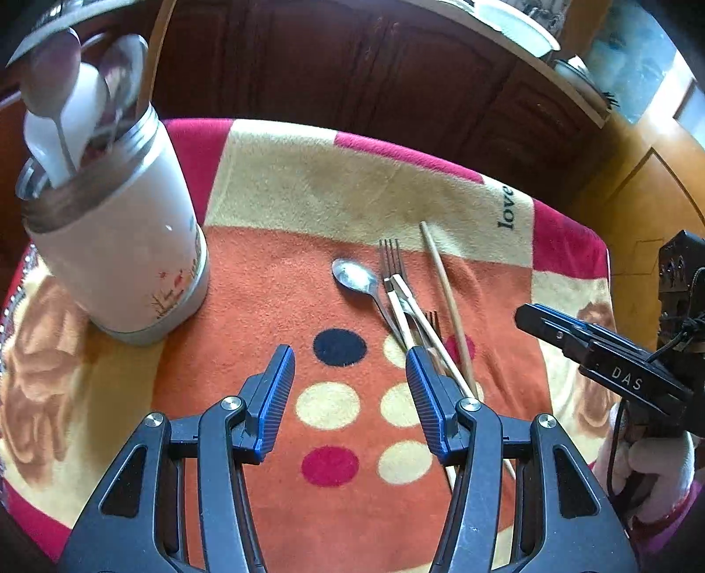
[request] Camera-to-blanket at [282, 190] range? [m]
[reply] 0.210
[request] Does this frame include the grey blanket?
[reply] No
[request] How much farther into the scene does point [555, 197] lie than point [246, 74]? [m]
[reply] 0.288
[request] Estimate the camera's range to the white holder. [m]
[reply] 0.096
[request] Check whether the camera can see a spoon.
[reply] Yes
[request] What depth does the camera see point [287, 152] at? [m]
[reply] 0.206
